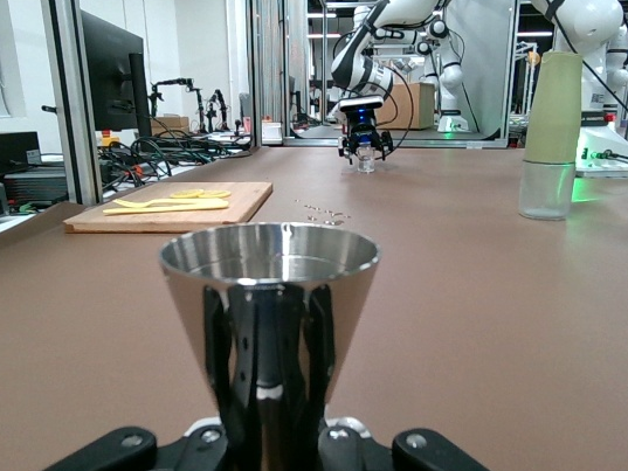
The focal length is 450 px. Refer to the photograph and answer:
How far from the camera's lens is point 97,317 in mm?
362

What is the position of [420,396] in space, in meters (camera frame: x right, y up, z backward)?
(0.061, -0.092, -0.259)

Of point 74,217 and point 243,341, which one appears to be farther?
point 74,217

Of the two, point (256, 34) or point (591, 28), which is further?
point (256, 34)

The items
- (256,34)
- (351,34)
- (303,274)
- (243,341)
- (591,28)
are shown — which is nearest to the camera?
(243,341)

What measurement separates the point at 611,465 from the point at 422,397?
3.60 inches

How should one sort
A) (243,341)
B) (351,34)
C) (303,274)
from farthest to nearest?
1. (351,34)
2. (303,274)
3. (243,341)

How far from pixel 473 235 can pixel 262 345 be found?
547mm

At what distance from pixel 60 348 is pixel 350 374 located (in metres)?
0.203

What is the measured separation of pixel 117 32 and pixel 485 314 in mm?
1430

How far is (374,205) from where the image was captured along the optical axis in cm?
76.8

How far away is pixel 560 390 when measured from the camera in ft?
0.863

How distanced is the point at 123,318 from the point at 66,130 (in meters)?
0.476

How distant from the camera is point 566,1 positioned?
3.129 feet

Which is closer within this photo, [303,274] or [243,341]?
[243,341]

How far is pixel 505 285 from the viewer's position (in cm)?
42.1

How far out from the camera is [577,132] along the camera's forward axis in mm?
630

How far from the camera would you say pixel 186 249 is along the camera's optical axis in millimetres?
108

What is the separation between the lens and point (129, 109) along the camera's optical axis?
1471 mm

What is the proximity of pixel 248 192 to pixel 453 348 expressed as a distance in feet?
1.832

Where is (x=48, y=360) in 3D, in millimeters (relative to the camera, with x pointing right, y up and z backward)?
(-177, -83, -300)

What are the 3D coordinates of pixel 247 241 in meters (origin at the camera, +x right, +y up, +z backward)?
(-0.017, -0.001, -0.117)

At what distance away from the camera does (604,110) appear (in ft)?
3.475
